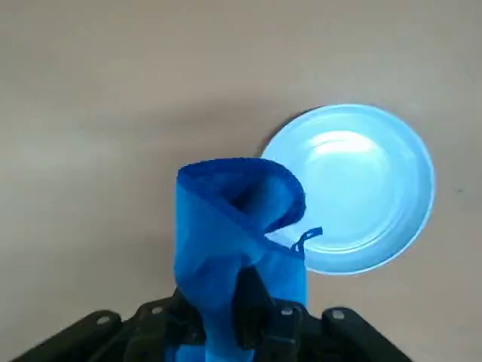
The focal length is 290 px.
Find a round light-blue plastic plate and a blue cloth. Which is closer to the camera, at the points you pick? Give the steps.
Round light-blue plastic plate: pixel (362, 166), depth ~ 33.3 cm
Blue cloth: pixel (218, 211), depth ~ 12.8 cm
Compare the depths: 12.8 < 33.3
Closer: blue cloth
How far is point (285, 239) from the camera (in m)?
0.356
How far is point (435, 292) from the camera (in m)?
0.367
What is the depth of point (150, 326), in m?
0.091
